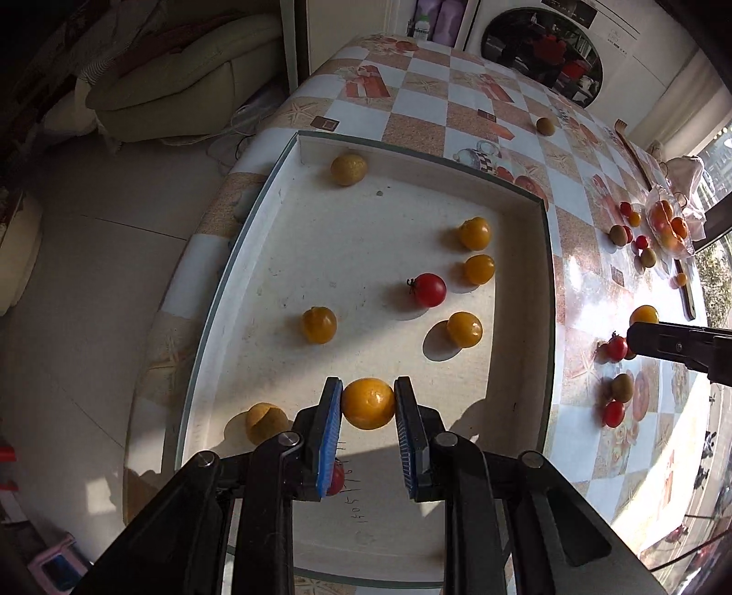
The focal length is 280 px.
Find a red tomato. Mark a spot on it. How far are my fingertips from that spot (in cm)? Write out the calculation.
Where the fingertips would meet: at (368, 386), depth ~ 13.1 cm
Red tomato: at (428, 288), depth ~ 17.1 cm
Forward = object depth - fingertip depth = 17.1 - 13.1 = 4.0 cm
Right of the fingertips ~ 3.7 cm
Down from the fingertips ~ -5.0 cm
Straight-line distance = sqrt(forward**2 + right**2 + down**2) = sqrt(4.0**2 + 3.7**2 + (-5.0)**2) = 7.4 cm
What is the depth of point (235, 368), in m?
0.165
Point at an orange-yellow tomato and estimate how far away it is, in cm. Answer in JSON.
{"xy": [367, 399], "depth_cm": 10.5}
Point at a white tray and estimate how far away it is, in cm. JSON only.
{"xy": [316, 242], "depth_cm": 19.4}
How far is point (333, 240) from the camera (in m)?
0.195
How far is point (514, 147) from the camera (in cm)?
25.5
